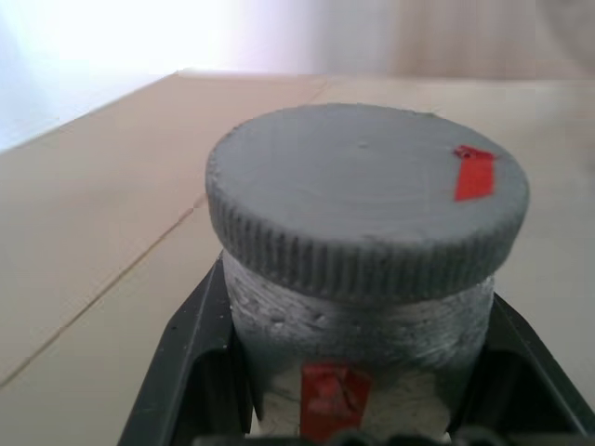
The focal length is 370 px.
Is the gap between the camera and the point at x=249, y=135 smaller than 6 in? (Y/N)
Y
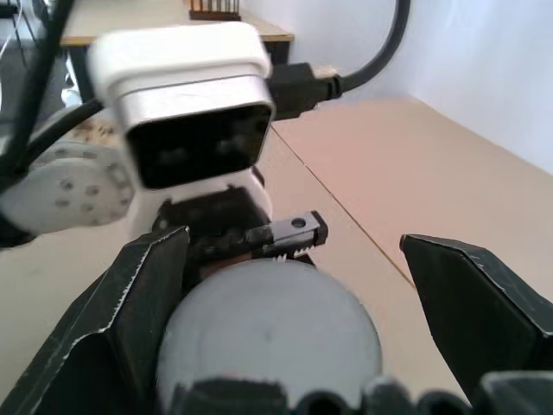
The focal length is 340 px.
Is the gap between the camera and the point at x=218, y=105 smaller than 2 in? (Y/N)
N
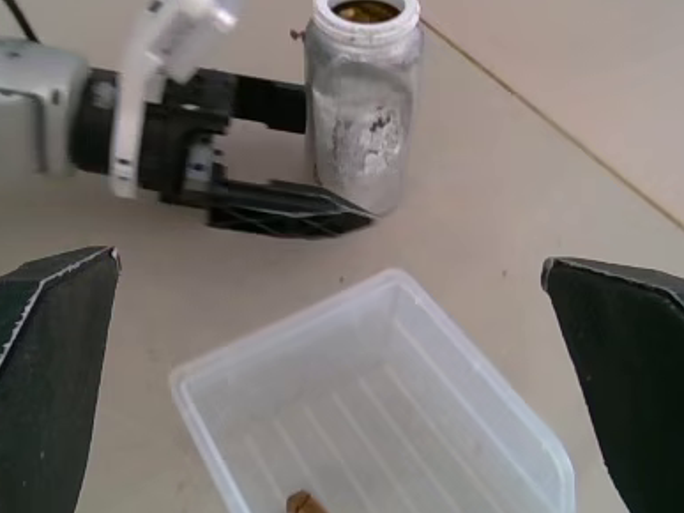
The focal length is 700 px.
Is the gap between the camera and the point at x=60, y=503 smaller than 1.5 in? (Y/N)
N
